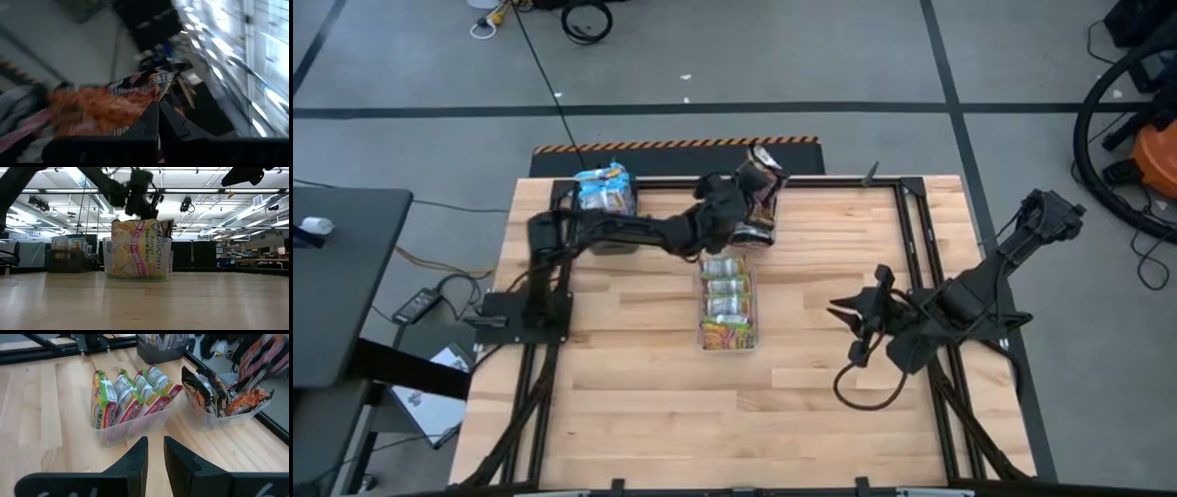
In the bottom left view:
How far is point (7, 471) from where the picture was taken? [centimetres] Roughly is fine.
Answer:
approx. 29 centimetres
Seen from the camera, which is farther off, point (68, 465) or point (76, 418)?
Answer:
point (76, 418)
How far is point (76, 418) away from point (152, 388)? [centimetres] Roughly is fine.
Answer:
approx. 22 centimetres
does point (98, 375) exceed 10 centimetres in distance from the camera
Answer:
yes
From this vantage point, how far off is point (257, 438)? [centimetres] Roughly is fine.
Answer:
approx. 39 centimetres
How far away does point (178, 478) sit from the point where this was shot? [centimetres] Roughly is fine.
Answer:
approx. 7 centimetres
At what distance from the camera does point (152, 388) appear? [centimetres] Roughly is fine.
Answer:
approx. 32 centimetres
